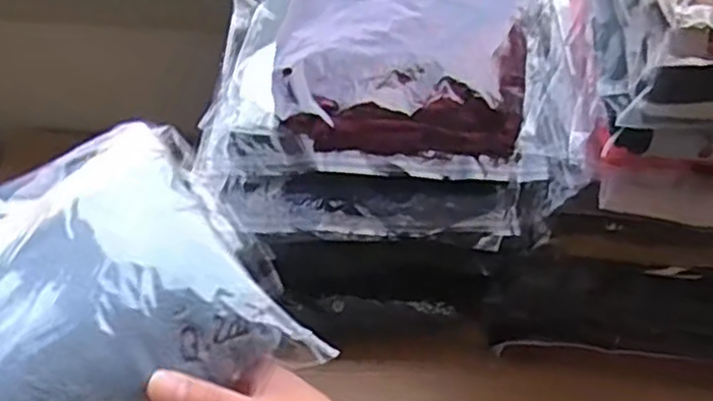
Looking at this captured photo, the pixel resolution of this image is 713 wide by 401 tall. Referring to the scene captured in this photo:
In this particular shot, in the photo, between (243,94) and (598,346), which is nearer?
(243,94)

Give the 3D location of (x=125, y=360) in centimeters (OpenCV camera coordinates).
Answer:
(-10.2, 7.1, 31.5)

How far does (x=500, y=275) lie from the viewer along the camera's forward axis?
0.642 m

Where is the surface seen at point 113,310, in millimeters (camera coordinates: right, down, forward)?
(-109, 49, 318)

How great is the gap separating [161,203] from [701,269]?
1.546ft

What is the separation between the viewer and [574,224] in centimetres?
57.6

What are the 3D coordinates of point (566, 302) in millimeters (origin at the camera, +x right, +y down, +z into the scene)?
(189, 92, 641)

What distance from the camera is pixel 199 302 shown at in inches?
12.89

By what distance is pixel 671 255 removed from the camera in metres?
0.600

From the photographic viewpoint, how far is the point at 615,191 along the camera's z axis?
0.551 m

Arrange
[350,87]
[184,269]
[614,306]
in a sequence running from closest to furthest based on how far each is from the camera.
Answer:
1. [184,269]
2. [350,87]
3. [614,306]

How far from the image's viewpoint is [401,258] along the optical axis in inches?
25.65

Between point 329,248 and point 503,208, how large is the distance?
16.2 cm

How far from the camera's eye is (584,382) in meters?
0.687

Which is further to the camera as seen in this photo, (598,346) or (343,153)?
(598,346)

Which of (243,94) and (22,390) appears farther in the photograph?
(243,94)

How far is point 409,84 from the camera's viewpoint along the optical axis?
539mm

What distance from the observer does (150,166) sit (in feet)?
1.316

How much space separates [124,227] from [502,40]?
13.74 inches

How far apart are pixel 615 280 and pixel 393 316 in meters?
0.203

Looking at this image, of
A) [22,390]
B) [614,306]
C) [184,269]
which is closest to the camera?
[22,390]

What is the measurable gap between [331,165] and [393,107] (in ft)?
0.208

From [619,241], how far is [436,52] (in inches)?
8.53
